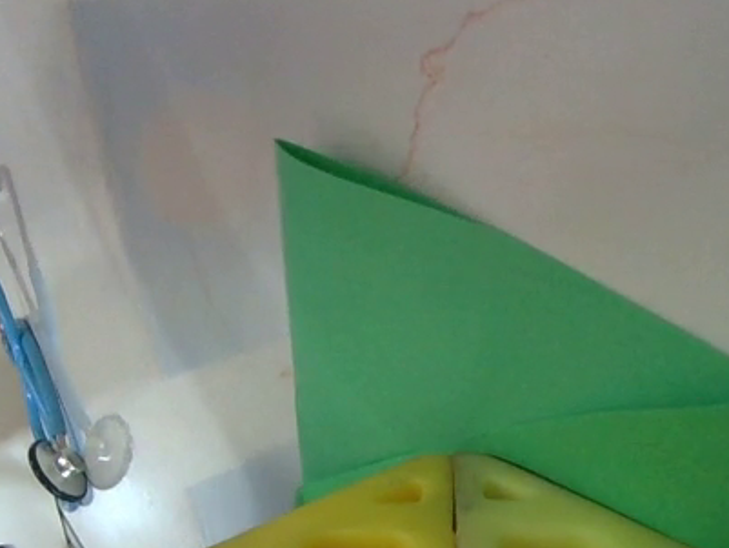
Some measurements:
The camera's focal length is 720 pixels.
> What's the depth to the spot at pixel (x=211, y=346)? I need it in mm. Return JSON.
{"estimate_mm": 186}
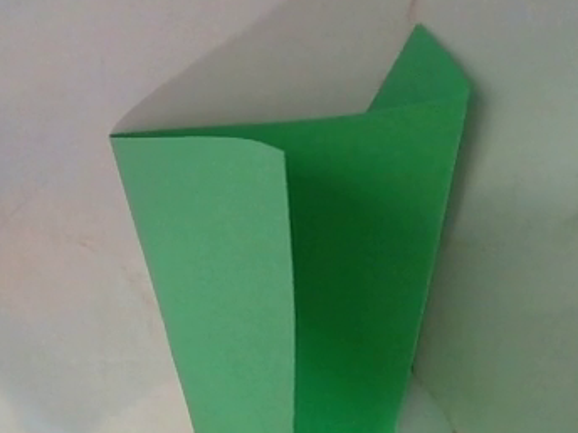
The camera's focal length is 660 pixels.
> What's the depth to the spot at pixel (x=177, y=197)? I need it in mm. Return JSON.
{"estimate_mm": 130}
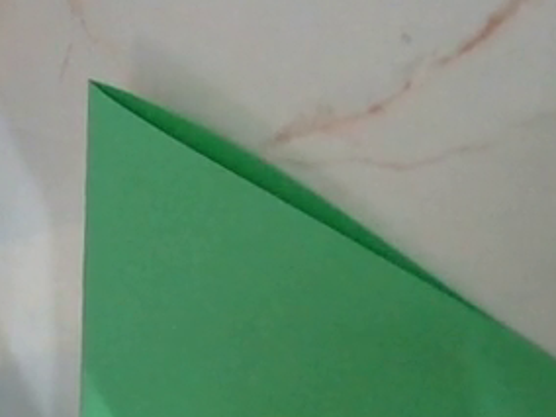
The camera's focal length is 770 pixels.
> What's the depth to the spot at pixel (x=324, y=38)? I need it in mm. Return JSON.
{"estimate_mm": 67}
